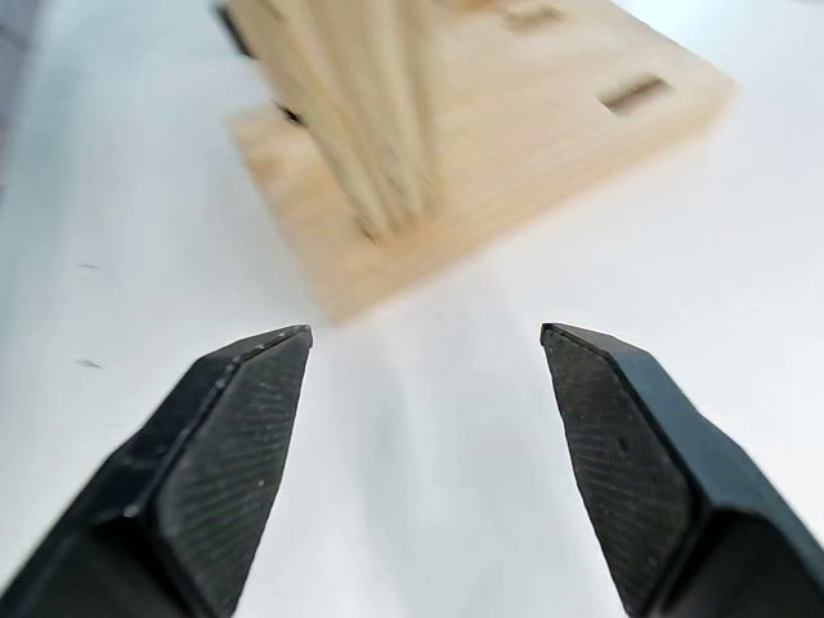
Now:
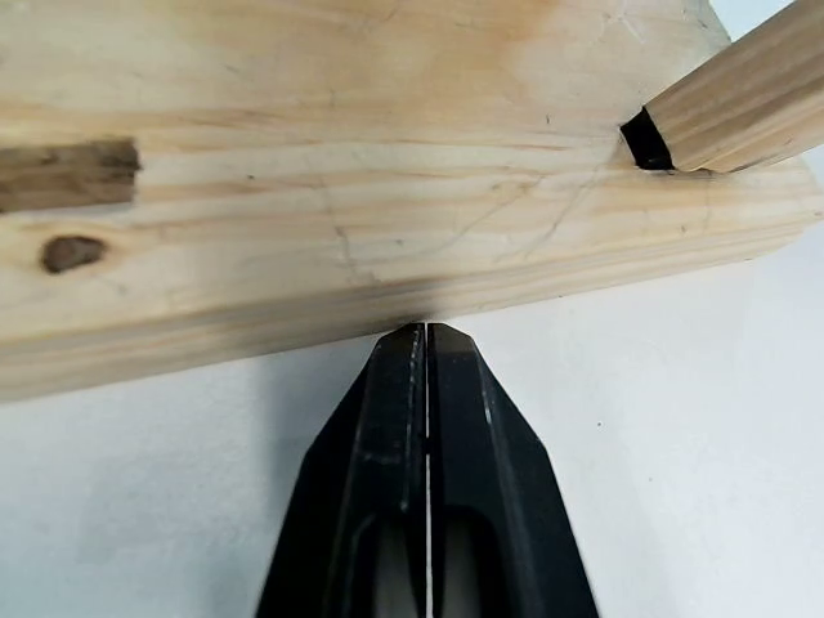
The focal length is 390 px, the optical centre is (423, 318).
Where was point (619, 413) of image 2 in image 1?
[694, 338]
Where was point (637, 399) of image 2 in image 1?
[706, 327]
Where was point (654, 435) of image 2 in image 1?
[724, 347]
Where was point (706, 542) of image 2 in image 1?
[779, 406]
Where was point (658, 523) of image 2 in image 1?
[739, 398]
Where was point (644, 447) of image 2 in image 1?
[718, 355]
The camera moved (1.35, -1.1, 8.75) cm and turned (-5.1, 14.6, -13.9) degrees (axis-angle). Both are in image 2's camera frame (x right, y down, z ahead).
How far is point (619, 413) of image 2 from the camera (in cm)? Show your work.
Same point in image 1: (694, 338)
Lens distortion: small
With the camera's turn undone = (694, 338) rotated by (5.1, -14.6, 13.9) degrees = (559, 348)
Parallax in y = 348 - 413 = -65 px
Pixels from centre = 348 - 318 = 30 px
Depth = (focal length × move down - pixels from centre × move ahead) / parallax = (390 × (-1.1) - 30 × 8.75) / (-65) = (-429 - 262.5) / (-65) = -691.5 / (-65) = 10.6 cm
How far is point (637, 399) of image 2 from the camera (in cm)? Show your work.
Same point in image 1: (706, 327)
Lens distortion: small
With the camera's turn undone = (706, 327) rotated by (5.1, -14.6, 13.9) degrees = (571, 341)
Parallax in x = 571 - 637 = -66 px
Pixels from centre = 571 - 423 = 148 px
Depth = (focal length × move right - pixels from centre × move ahead) / parallax = (390 × 1.35 - 148 × 8.75) / (-66) = (526.5 - 1295) / (-66) = -768.5 / (-66) = 11.6 cm
